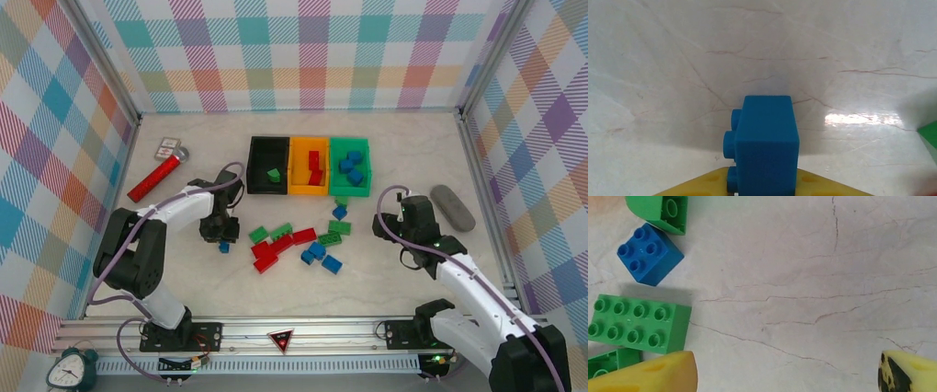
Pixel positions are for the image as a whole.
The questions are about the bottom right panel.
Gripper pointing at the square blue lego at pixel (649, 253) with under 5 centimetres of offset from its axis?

no

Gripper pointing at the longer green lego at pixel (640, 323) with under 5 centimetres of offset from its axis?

no

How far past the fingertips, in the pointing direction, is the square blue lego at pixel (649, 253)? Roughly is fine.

11 centimetres

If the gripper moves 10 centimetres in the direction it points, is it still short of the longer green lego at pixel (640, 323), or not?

no

